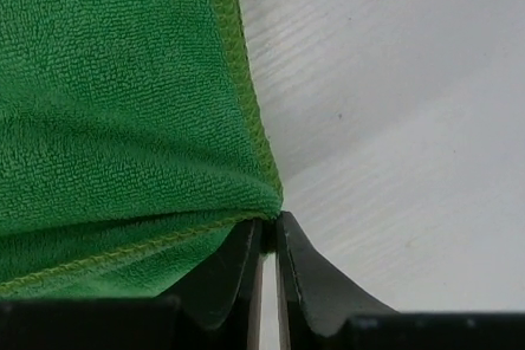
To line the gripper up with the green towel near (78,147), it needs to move 5.4 centimetres left.
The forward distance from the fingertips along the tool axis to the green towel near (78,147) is 0.7 centimetres.
